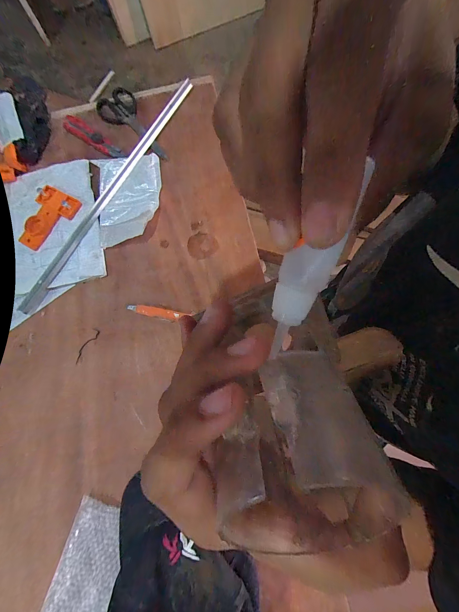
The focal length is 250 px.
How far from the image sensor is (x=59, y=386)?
403 mm

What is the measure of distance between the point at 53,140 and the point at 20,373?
45.6cm

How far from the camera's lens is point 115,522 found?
1.172ft

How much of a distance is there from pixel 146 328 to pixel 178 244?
15.9cm

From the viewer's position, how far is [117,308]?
42.3 centimetres

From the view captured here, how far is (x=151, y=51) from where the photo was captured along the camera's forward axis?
172.4 cm

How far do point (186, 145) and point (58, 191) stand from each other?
0.255 metres

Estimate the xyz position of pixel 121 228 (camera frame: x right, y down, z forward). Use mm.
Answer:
(-197, -141, 447)

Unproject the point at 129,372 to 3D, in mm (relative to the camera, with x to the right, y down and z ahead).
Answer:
(-164, 110, 405)

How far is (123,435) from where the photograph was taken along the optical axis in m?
0.386

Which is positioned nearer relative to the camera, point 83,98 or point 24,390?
point 24,390

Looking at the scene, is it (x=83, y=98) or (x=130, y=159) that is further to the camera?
(x=83, y=98)

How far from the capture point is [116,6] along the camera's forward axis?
1.545 m

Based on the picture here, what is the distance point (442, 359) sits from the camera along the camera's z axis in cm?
18.1

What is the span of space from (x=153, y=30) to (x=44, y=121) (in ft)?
6.294

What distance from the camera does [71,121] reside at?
49.9 centimetres

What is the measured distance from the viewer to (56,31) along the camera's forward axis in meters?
1.573

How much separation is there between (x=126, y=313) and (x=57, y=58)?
2252 millimetres

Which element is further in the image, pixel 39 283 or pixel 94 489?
pixel 39 283

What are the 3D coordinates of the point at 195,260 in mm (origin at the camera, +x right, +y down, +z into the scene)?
(-60, -81, 437)

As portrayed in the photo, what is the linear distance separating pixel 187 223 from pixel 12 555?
0.572 metres
